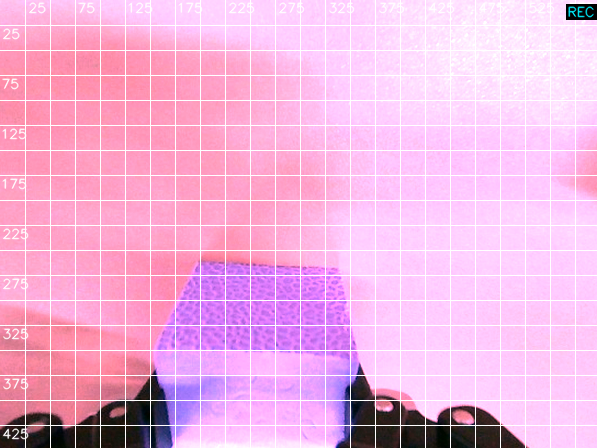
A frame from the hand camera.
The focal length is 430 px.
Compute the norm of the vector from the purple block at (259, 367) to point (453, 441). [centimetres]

Estimated: 5.3 cm.

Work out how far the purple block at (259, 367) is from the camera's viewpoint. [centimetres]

Its depth is about 12.1 cm.

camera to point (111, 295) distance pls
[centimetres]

I'd say 18.2 cm.

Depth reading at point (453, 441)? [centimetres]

Estimated at 10.1 cm.

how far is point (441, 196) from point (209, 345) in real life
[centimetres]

Approximately 10.3 cm.

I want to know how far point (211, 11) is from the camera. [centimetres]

About 14.2 cm from the camera.

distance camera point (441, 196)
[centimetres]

Maybe 16.6 cm.

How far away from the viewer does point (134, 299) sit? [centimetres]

Estimated at 18.2 cm.

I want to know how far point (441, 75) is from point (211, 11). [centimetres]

About 8.4 cm.

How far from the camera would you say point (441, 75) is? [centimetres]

Close to 15.0 cm.

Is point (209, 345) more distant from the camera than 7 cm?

yes

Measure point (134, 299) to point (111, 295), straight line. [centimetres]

About 1.0 cm apart.

